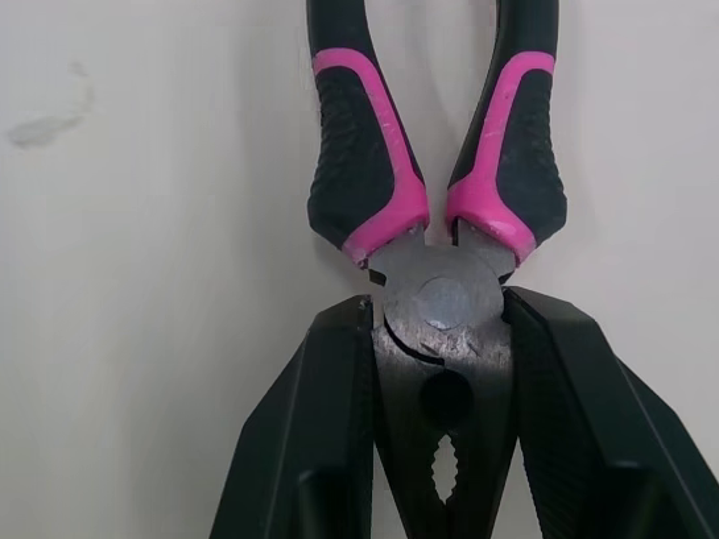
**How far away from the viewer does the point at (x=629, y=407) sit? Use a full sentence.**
The point at (x=629, y=407) has a depth from the camera of 6.0 cm.

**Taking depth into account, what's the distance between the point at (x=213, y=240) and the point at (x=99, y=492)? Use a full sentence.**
Measured in 3D, the distance from the point at (x=213, y=240) to the point at (x=99, y=492) is 5.7 cm.

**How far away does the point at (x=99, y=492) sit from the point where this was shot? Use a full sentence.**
Along the camera's viewing axis, the point at (x=99, y=492) is 10.8 cm out.

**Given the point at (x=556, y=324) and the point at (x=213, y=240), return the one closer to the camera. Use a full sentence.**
Between the point at (x=556, y=324) and the point at (x=213, y=240), the one closer to the camera is the point at (x=556, y=324).

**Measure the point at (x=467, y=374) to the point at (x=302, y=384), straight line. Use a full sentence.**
A string stretched from the point at (x=467, y=374) to the point at (x=302, y=384) would measure 2.7 cm.

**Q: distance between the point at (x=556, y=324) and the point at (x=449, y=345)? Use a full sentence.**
The point at (x=556, y=324) and the point at (x=449, y=345) sit about 1.8 cm from each other.

